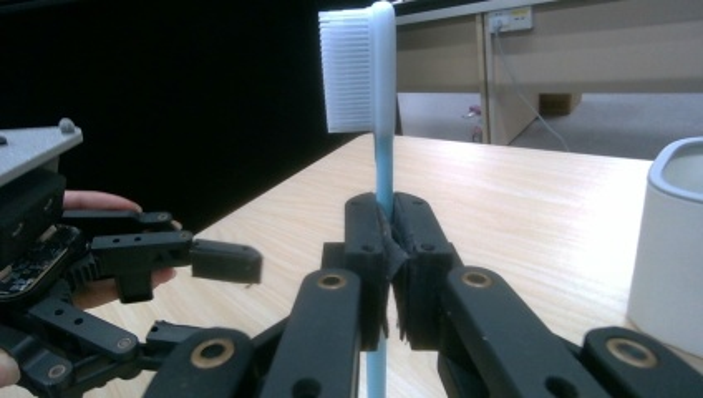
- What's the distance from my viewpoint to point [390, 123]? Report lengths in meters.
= 0.092
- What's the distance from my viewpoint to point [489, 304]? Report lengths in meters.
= 0.064
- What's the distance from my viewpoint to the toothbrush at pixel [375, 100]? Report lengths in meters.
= 0.090
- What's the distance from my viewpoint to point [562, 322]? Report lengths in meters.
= 0.259
